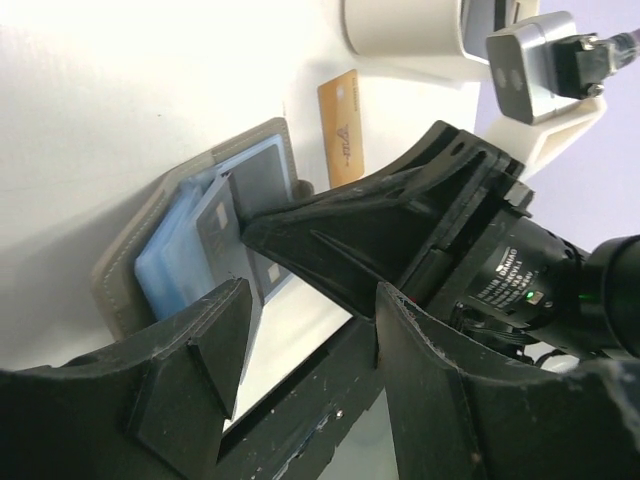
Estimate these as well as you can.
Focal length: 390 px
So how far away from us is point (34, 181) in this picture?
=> 129 mm
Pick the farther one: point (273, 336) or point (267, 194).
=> point (273, 336)
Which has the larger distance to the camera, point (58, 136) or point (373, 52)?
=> point (373, 52)
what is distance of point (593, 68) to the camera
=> 157 mm
